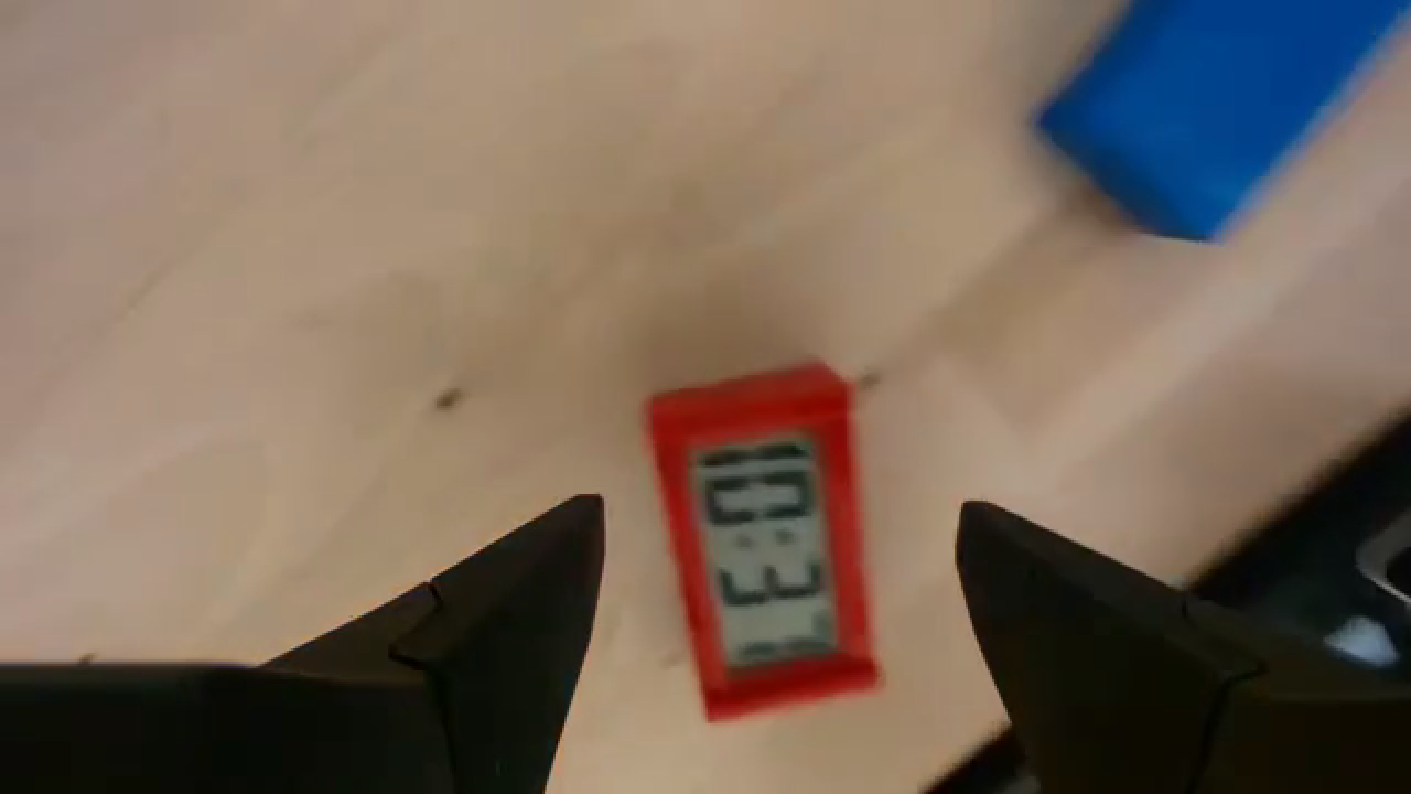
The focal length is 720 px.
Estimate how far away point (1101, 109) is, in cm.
11.1
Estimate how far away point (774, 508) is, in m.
0.126
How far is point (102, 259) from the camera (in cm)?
11.0
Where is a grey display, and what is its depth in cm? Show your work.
Location: (768, 541)
Endpoints: (707, 559), (827, 542)
Span in pixels = sqrt((827 - 707)^2 + (559 - 542)^2) = 121 px
Real span: about 2.2 cm
Depth = focal length * real span / span in pixels = 720 * 2.2 / 121 = 13.1 cm
